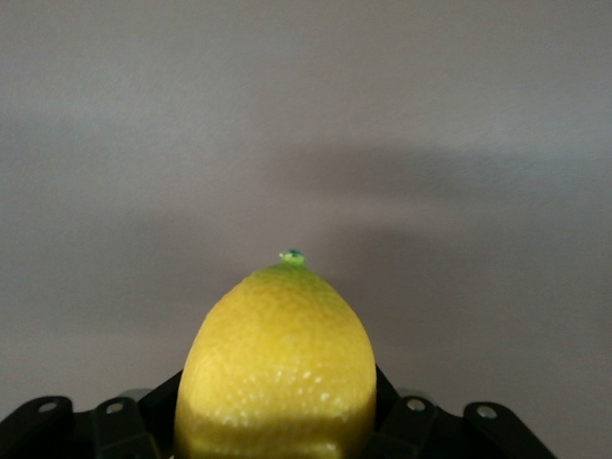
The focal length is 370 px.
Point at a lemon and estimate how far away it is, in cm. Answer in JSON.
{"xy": [279, 377], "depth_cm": 9.6}
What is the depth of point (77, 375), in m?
0.268
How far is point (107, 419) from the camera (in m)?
0.100
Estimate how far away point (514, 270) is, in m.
0.261
